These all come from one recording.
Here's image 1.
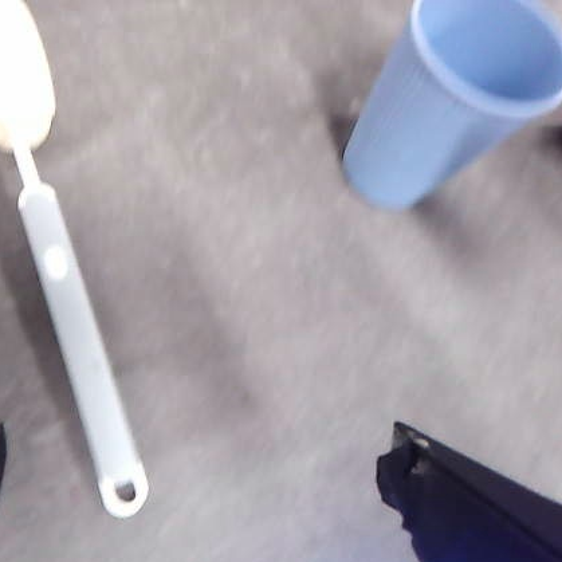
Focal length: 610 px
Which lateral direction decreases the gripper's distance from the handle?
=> left
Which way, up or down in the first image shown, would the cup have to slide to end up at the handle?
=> down
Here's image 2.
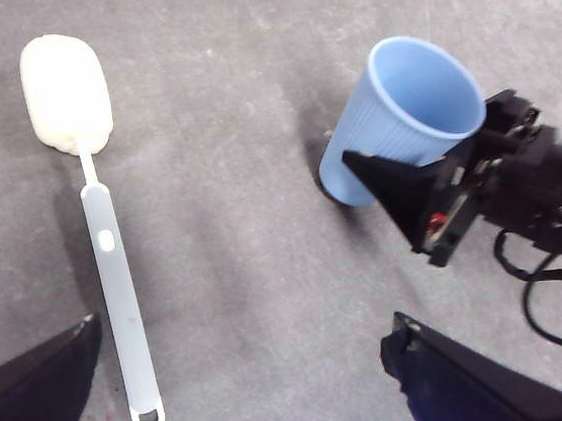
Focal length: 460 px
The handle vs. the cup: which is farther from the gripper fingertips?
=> cup
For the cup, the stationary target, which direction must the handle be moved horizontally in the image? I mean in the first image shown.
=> right
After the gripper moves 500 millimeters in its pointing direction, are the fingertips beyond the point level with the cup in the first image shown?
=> yep
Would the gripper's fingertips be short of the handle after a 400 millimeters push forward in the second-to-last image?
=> nope
